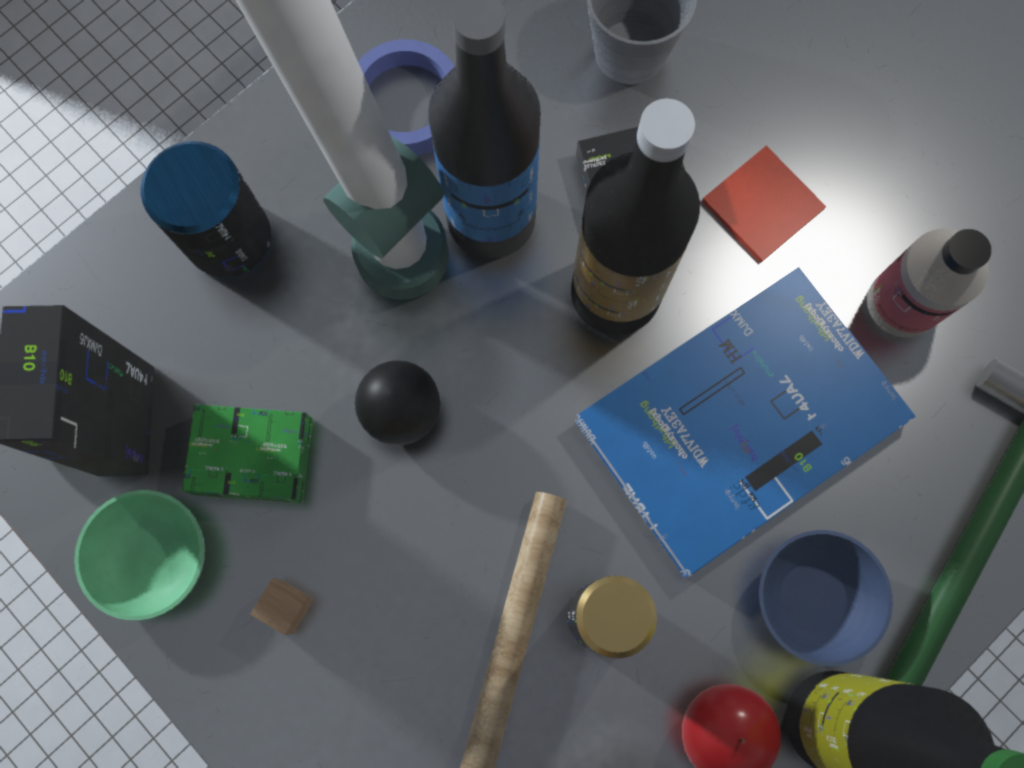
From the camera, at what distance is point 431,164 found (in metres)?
0.89

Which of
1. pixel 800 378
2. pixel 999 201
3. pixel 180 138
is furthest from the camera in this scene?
pixel 180 138

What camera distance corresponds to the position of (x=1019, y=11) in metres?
0.92

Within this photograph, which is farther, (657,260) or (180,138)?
(180,138)

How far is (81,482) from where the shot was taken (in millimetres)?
827

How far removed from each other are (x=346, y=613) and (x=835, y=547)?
0.38 meters

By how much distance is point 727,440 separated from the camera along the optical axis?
806mm

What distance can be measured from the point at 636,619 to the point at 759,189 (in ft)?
1.30

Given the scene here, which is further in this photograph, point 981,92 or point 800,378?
point 981,92

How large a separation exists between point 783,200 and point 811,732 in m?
0.43

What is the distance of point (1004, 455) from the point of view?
817 mm

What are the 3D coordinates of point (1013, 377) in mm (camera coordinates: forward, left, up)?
(815, -397, 5)

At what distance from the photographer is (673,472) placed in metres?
0.80

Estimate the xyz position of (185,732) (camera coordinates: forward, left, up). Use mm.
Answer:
(784, 249, -266)

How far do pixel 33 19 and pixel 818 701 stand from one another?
1.68 m

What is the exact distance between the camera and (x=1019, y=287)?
859 mm

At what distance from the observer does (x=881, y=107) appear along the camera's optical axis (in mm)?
895

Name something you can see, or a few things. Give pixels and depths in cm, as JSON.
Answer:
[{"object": "cup", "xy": [636, 26], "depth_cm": 90.9}, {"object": "can", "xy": [612, 617], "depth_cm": 67.1}]
